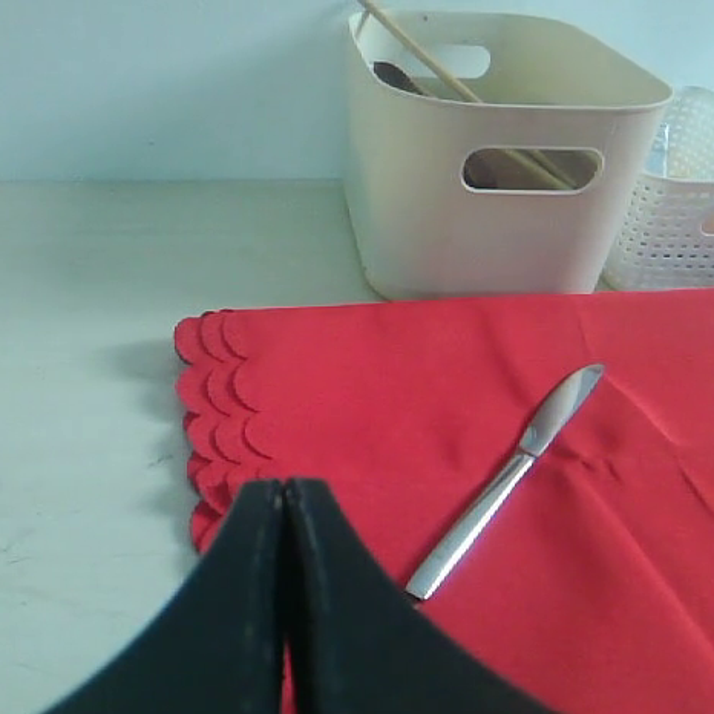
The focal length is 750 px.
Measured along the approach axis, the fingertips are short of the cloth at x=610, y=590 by 16.0 cm.
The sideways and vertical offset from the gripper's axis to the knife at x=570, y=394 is 16.1 cm right and 10.6 cm down.
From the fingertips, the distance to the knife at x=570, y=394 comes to 33.8 cm.
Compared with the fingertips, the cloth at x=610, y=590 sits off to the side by 13.9 cm right.
